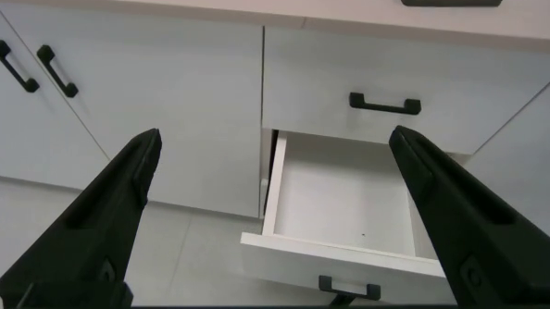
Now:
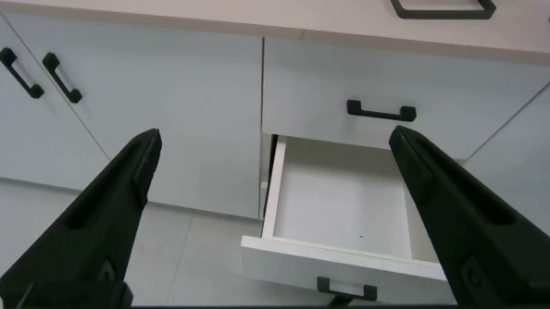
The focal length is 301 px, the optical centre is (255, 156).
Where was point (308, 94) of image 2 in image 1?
[310, 87]
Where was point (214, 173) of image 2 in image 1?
[213, 170]
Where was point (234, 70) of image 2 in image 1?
[234, 62]
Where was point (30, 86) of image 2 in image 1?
[24, 80]
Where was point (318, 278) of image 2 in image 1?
[320, 277]
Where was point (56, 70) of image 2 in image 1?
[52, 63]
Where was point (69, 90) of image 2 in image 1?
[65, 84]
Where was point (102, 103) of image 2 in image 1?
[98, 97]
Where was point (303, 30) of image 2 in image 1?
[304, 17]
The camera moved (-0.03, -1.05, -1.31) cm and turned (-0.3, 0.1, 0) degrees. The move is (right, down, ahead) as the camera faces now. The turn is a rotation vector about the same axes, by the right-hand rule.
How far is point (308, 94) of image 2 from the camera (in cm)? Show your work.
Same point in image 1: (310, 87)
Lens distortion: small
Without the rotation = (310, 87) rotated by (0.3, -0.1, 0) degrees = (310, 85)
Disparity in y = 85 - 94 = -9 px, too small to triangulate
Estimated depth ≈ 44.8 cm
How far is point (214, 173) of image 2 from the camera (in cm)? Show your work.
Same point in image 1: (213, 170)
Lens distortion: small
Without the rotation = (213, 170) rotated by (0.3, -0.1, 0) degrees = (212, 168)
Disparity in y = 168 - 173 = -5 px, too small to triangulate
Estimated depth ≈ 67.9 cm
